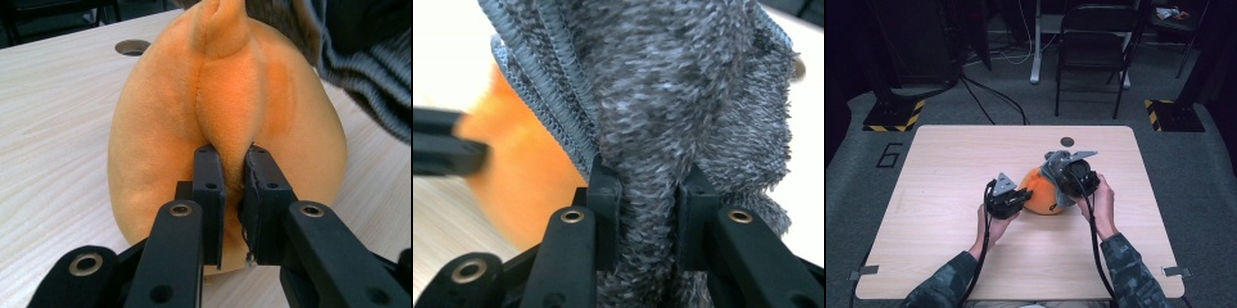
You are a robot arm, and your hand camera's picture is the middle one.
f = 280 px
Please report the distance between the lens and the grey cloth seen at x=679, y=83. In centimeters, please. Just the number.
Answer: 7.4
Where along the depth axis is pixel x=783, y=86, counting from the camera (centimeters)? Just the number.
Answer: 10.9
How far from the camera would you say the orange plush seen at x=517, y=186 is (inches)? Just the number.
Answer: 5.5
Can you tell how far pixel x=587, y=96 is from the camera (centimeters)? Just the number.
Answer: 8.5
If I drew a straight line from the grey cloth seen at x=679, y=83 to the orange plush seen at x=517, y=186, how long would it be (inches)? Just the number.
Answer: 3.9
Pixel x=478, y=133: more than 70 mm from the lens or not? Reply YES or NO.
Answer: YES
